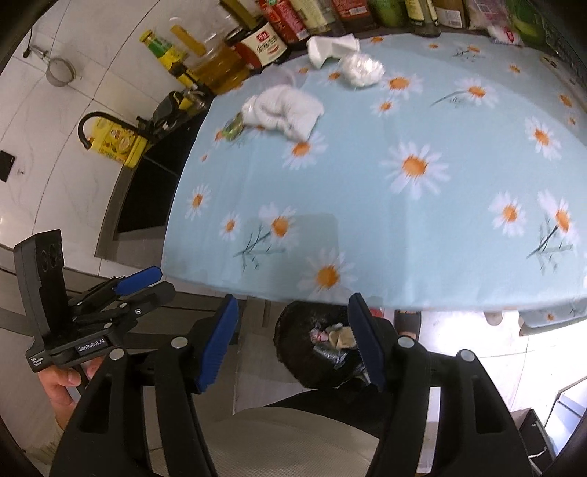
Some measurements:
Question: closer one? pixel (338, 377) / pixel (301, 283)
Answer: Pixel (301, 283), I think.

Question: what depth is pixel (129, 228) at
[centimetres]
Answer: About 60.8 cm from the camera.

Question: Quick one: depth of pixel (433, 381) (centimetres)?
Answer: That's 6.1 cm.

Question: Find the distance between pixel (204, 246) and the camera. [centimetres]
Answer: 29.3 cm or so.

Question: Give me the direct distance from pixel (129, 228) to pixel (301, 283). [centimetres]
Answer: It comes to 68.4 cm.

